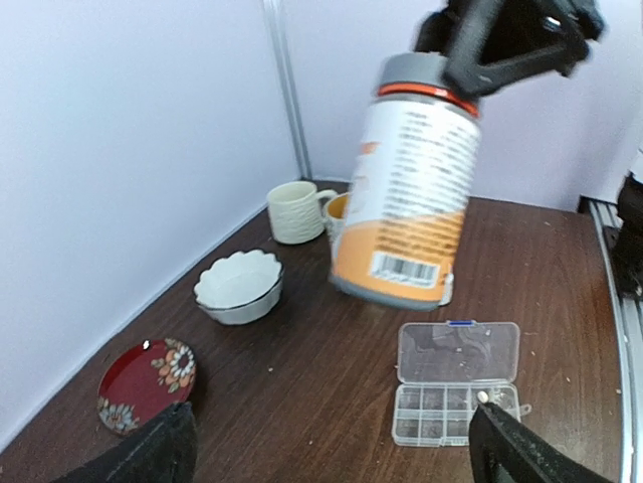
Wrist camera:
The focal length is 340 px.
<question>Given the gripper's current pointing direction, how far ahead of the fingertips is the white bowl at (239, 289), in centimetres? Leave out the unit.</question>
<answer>38.3</answer>
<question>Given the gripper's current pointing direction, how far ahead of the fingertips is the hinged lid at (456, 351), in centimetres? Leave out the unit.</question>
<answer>19.1</answer>
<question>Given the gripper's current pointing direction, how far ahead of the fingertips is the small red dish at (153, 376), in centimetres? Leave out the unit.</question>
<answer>22.2</answer>
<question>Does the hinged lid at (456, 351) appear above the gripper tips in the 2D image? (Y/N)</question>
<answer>Y</answer>
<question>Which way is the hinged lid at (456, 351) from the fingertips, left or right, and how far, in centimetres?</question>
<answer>12.7 right</answer>
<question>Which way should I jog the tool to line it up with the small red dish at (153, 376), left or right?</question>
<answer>left</answer>
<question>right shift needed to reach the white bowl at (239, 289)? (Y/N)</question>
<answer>N</answer>
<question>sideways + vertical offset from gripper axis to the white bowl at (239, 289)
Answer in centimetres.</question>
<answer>14.9 left, then 18.1 down</answer>
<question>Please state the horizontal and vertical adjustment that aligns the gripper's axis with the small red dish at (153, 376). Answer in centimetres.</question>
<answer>24.3 left, then 22.8 down</answer>
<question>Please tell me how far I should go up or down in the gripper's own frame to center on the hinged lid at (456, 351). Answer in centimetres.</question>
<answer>14.0 down</answer>
